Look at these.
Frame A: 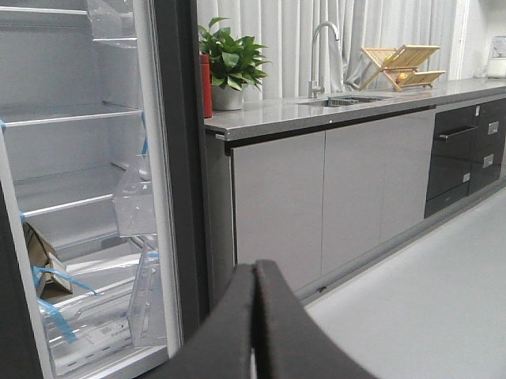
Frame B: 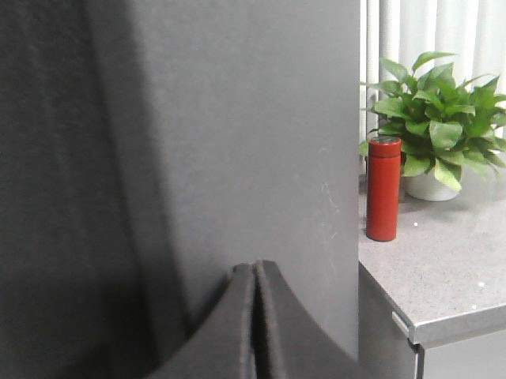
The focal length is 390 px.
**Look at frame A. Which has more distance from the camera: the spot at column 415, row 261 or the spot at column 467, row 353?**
the spot at column 415, row 261

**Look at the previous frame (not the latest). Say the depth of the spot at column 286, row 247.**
approx. 151 cm

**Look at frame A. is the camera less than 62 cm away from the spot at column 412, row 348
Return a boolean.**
false

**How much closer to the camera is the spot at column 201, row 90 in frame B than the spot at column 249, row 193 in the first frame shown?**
125 cm

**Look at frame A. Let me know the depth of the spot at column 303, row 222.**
approx. 157 cm

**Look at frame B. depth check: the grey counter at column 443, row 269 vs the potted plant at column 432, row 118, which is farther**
the potted plant

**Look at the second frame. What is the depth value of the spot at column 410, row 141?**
approx. 93 cm

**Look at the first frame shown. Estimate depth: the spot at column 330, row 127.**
approx. 163 cm

